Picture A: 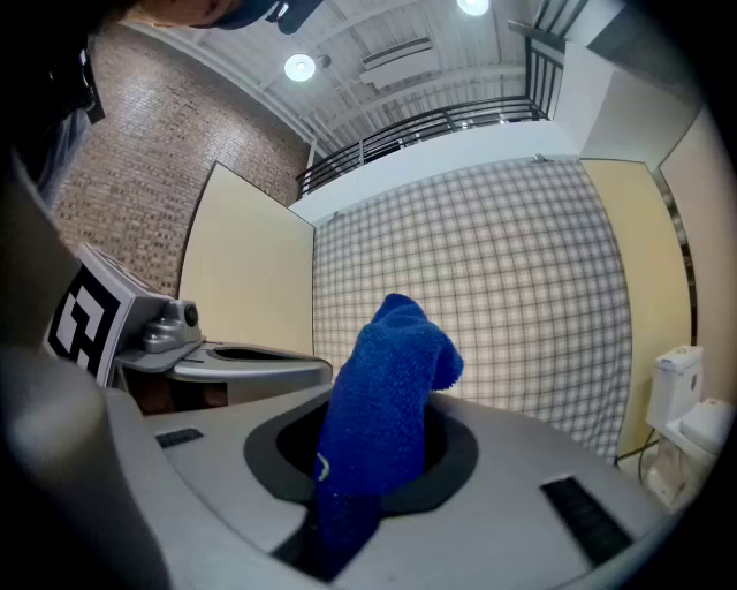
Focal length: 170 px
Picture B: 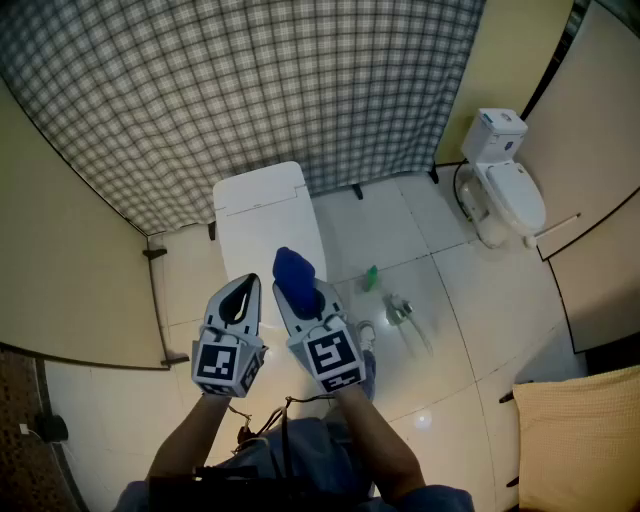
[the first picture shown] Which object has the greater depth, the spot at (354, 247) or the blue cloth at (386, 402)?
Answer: The spot at (354, 247) is further.
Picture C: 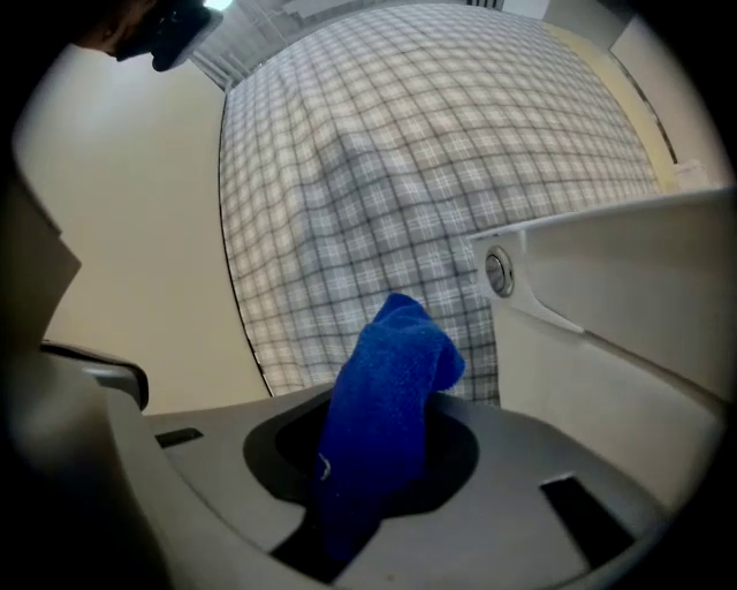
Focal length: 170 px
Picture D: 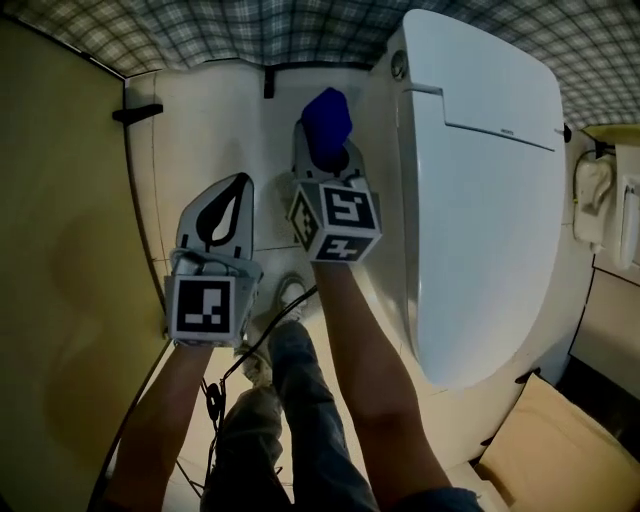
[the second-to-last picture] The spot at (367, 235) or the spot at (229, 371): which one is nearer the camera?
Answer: The spot at (367, 235) is in front.
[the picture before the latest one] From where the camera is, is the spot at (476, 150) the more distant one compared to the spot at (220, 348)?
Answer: no
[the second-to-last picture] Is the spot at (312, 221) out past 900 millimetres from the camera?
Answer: no
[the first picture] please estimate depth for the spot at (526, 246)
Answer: About 618 millimetres.
